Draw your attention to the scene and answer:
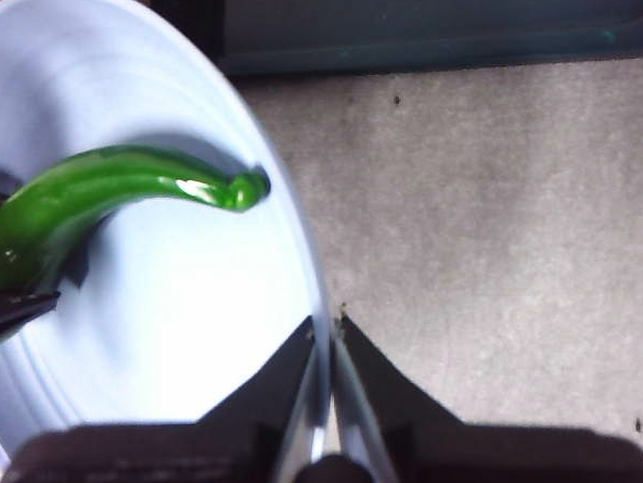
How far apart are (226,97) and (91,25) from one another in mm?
60

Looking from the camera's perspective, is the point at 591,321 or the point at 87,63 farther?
the point at 591,321

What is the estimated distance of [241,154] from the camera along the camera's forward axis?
5.65 inches

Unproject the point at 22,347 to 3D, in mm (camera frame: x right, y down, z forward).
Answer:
(-125, 44, 207)

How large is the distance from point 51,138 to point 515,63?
183 millimetres

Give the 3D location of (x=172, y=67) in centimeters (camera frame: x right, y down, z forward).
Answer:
(-4.4, -5.1, 14.4)

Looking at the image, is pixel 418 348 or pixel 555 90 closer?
pixel 555 90

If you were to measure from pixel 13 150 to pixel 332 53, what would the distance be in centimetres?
14.2

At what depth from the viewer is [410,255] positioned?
22.8 centimetres

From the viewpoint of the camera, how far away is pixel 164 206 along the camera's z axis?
17.1cm

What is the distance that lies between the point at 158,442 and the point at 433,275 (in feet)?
0.595

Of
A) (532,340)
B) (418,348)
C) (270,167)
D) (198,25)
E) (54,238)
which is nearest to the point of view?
(270,167)

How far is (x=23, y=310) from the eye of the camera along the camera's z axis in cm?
17.9

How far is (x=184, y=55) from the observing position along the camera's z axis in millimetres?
130

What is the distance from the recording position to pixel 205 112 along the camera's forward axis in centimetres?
14.6

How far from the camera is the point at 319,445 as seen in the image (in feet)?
0.386

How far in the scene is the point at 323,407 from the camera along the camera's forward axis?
0.117m

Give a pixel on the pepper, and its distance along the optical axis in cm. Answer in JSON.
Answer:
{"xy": [102, 187], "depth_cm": 15.9}
